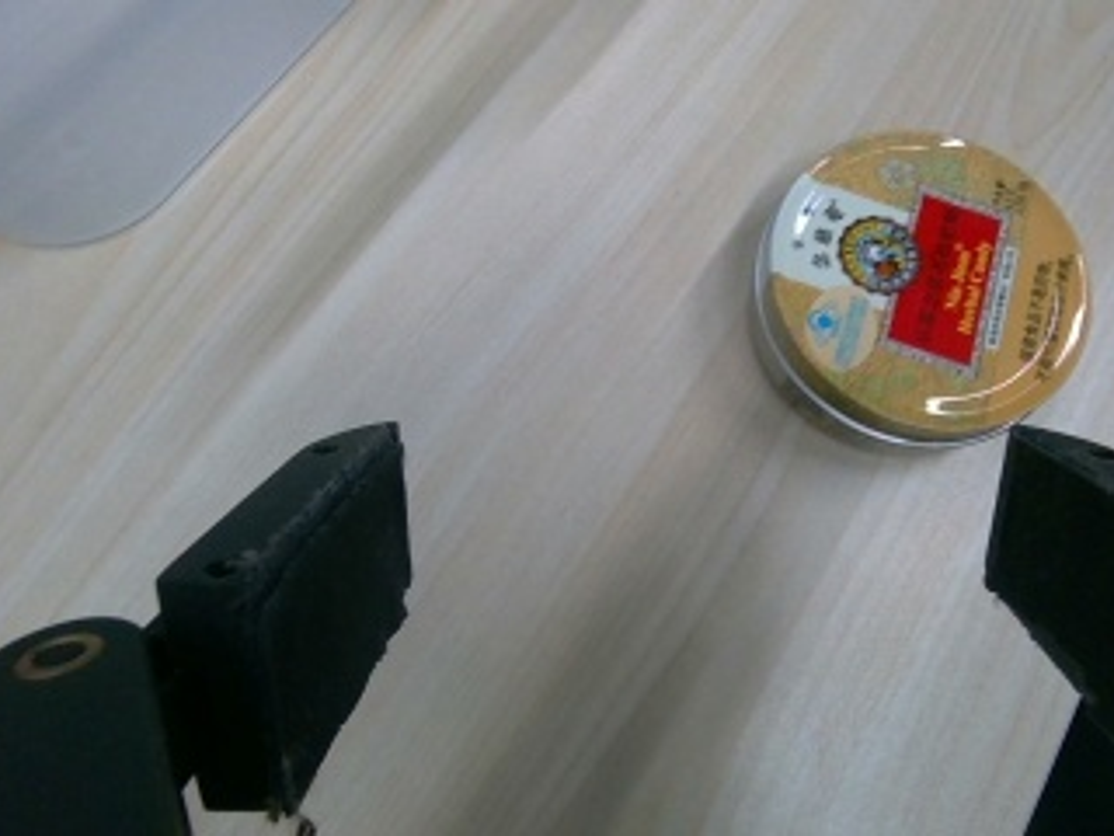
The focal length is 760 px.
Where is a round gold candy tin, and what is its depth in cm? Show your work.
Position in the image: (924, 280)
Endpoints: (757, 289), (1087, 289)
Apparent size = 1087 − 757 = 330 px
Physical size ≈ 7.0 cm
Depth = focal length × physical size / apparent size = 760 × 7.0 / 330 = 16.1 cm
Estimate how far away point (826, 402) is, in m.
0.16
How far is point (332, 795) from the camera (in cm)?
14.8
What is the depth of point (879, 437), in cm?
15.7
